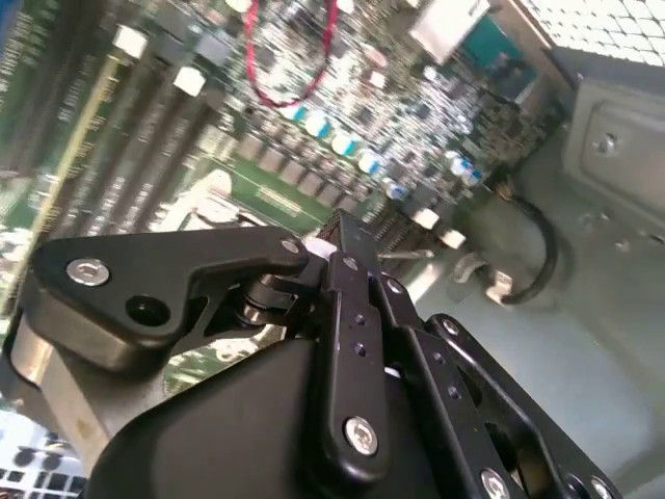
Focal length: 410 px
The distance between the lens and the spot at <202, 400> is 2.5 in.
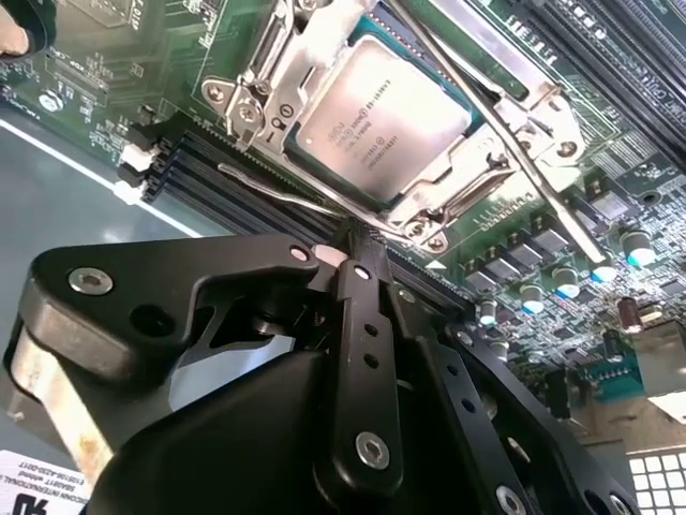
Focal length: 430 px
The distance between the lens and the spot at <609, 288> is 6.2 in.
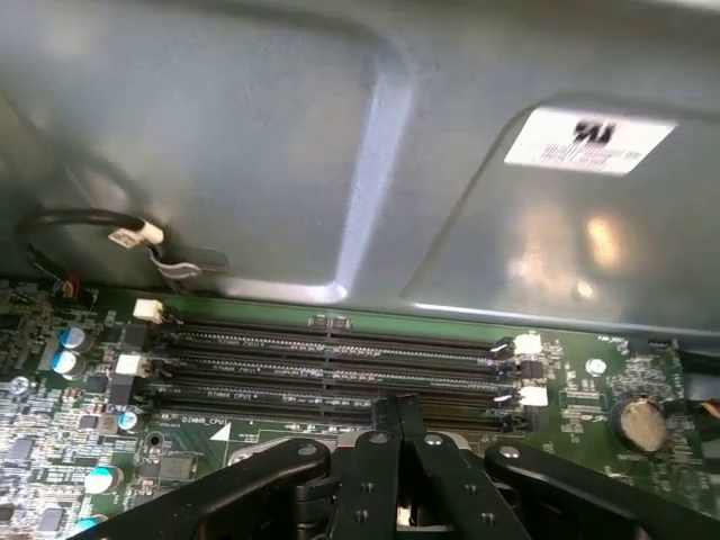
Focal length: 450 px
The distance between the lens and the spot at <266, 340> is 7.0 in.
